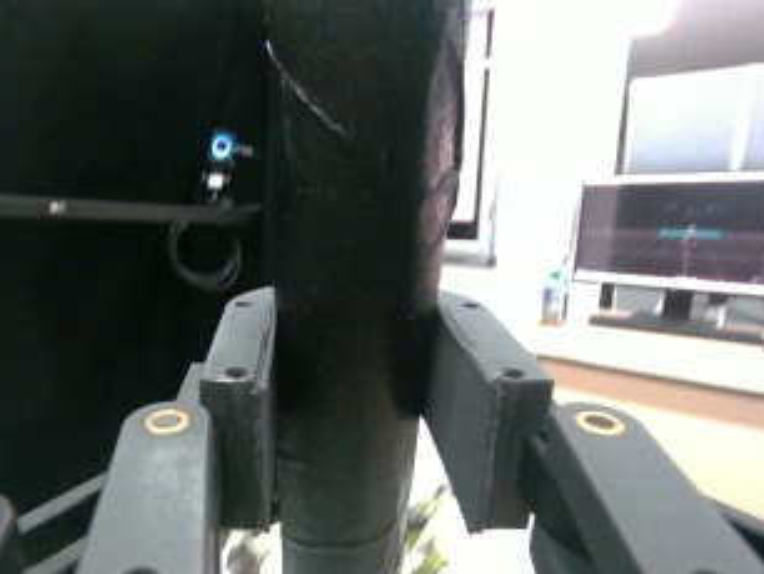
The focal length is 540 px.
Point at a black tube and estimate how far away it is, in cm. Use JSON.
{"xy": [368, 56], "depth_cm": 7.0}
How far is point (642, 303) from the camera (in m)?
1.988
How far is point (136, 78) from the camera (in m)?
1.403
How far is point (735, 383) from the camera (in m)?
1.253
